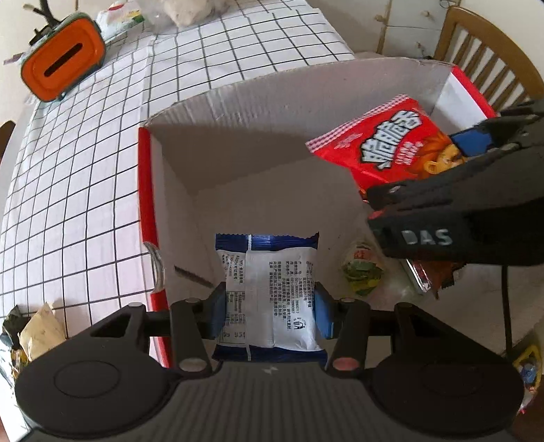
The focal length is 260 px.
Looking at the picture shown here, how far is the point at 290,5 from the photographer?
0.417m

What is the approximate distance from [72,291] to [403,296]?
0.366 m

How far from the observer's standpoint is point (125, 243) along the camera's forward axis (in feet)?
0.839

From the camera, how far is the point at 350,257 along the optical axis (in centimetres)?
21.5

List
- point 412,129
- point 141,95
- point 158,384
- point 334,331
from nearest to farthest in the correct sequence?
point 158,384
point 334,331
point 412,129
point 141,95

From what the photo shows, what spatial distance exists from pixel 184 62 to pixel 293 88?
29.7 cm

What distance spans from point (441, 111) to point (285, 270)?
0.782ft

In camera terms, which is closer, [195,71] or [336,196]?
[336,196]

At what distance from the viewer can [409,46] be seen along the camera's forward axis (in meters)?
0.649

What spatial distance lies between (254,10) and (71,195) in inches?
19.54

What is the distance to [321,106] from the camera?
20.6 cm

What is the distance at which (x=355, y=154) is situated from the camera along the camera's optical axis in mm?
166

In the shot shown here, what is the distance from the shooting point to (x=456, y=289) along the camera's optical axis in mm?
205

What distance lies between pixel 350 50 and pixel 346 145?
0.967 ft

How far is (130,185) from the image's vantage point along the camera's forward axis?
0.929 ft

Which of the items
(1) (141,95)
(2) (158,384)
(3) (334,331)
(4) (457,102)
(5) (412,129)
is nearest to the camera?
(2) (158,384)

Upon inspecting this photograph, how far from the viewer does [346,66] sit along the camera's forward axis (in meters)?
0.172

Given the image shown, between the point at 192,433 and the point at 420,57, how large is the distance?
1.067 meters

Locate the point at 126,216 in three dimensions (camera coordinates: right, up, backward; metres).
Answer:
(-0.167, 0.006, -0.268)

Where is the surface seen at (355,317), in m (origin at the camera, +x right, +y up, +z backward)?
(0.030, -0.034, -0.084)

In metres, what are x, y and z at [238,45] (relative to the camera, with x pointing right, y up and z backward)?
(-0.056, 0.299, -0.368)

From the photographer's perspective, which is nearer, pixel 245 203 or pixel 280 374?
pixel 280 374

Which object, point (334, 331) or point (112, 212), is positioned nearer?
point (334, 331)
